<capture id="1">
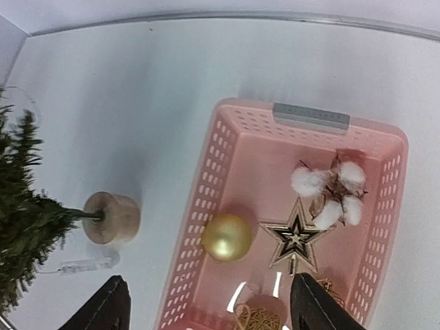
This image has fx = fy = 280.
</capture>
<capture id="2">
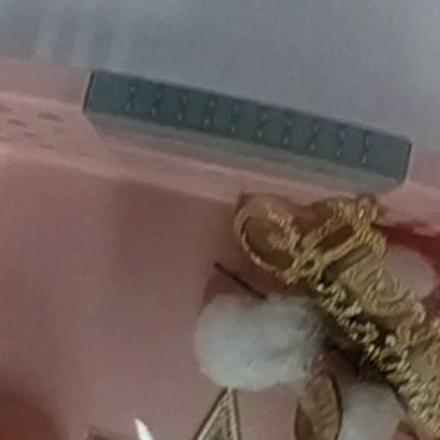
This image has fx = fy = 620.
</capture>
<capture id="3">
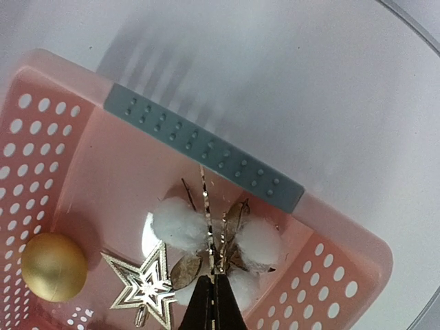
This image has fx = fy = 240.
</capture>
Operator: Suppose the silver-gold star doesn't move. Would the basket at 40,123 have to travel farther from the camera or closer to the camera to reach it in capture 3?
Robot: farther
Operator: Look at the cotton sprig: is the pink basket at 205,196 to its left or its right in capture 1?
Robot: left
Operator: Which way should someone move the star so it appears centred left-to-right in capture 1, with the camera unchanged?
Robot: left
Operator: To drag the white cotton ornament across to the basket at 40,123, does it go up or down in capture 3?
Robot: up
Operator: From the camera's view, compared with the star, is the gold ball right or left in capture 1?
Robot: left
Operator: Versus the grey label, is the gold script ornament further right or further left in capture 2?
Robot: right
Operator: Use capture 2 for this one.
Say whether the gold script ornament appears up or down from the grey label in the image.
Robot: down
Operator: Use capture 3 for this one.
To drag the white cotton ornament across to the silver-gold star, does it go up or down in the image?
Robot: down
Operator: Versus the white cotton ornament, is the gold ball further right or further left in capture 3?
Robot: left
